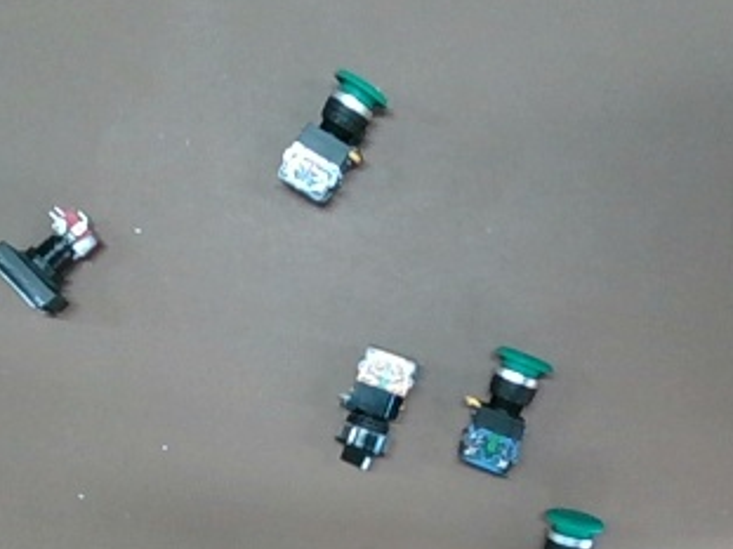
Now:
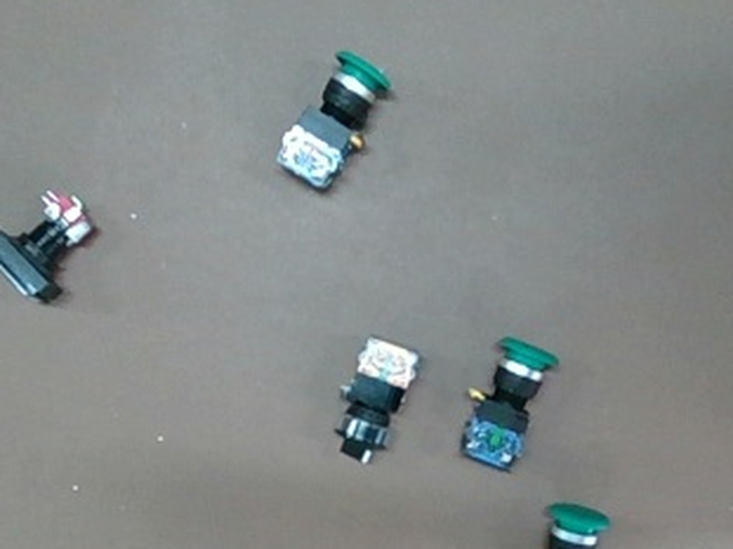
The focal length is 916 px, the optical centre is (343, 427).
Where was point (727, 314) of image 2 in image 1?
[716, 323]
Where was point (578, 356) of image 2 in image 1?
[573, 365]
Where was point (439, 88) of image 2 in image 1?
[435, 105]
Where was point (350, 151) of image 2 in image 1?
[348, 167]
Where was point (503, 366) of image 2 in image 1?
[499, 374]
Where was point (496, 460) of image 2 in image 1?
[492, 466]
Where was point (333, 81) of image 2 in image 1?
[332, 99]
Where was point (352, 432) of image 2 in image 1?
[352, 439]
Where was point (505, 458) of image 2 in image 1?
[502, 464]
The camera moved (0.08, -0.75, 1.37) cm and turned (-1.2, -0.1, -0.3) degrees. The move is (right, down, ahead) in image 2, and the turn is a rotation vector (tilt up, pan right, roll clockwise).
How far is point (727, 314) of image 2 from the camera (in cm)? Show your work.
In image 1: (716, 323)
Lens distortion: small
Without the rotation = (716, 323) rotated by (1.2, 0.1, 0.3) degrees = (719, 305)
Disparity in y = 305 − 314 = -9 px, too small to triangulate
Depth ≈ 56.7 cm
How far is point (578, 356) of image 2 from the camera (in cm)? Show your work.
In image 1: (573, 365)
Lens distortion: small
Without the rotation = (573, 365) rotated by (1.2, 0.1, 0.3) degrees = (575, 347)
Disparity in y = 347 − 356 = -9 px, too small to triangulate
Depth ≈ 57.6 cm
